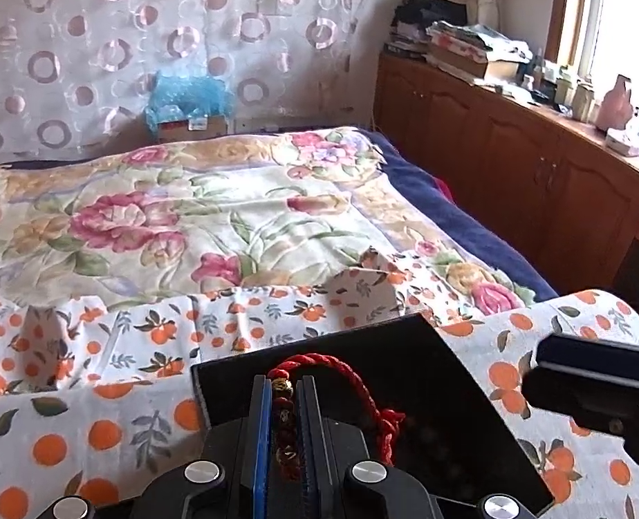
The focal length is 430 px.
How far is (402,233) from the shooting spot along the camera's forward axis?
0.963 m

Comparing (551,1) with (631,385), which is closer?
(631,385)

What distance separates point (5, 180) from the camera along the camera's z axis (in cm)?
95.2

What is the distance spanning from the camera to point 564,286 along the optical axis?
1.303 m

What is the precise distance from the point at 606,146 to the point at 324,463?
1429 mm

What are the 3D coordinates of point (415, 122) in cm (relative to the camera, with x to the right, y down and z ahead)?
(46.3, -64.9, 191.4)

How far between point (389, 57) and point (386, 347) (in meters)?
2.064

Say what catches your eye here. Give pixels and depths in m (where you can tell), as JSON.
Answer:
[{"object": "floral quilt", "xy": [175, 222], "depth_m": 0.905}, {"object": "black open box", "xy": [431, 367], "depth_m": 0.219}, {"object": "dark wooden bead bracelet", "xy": [431, 436]}, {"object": "wooden cabinet", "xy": [562, 187], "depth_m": 1.255}, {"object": "red cord bracelet", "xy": [341, 374]}, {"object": "orange-print cloth", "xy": [9, 464], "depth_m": 0.169}]

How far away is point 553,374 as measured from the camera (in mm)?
127

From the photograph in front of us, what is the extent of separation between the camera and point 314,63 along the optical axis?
188.9 centimetres

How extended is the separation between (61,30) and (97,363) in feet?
5.137

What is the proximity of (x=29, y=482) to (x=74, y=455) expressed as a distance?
32 millimetres

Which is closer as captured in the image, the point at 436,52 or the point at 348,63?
the point at 436,52

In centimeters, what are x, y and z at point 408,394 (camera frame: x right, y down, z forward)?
(5.1, 7.5, 22.8)

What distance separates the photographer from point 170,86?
1.711 meters

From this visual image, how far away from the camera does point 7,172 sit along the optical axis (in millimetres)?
977

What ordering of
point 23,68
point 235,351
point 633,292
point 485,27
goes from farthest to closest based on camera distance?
point 485,27, point 23,68, point 633,292, point 235,351

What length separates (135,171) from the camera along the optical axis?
1088mm
